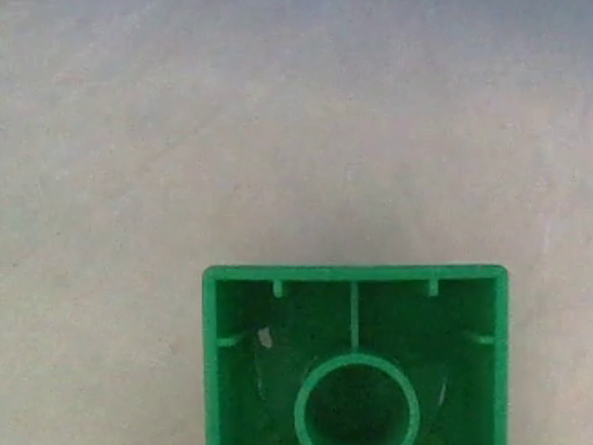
- Say the depth of the spot at pixel (437, 340).
A) 3.2 inches B) 1.6 inches
- A) 3.2 inches
- what depth is the spot at pixel (171, 160) at
A) 7.1 inches B) 2.4 inches C) 4.1 inches D) 12.2 inches
- C) 4.1 inches
- what is distance between the spot at pixel (217, 146) and the spot at pixel (437, 340)
A) 1.7 inches B) 0.8 inches C) 3.5 inches
- A) 1.7 inches
- Find the distance between the spot at pixel (137, 124) and the spot at pixel (171, 160). Use inches.
- 0.3 inches.
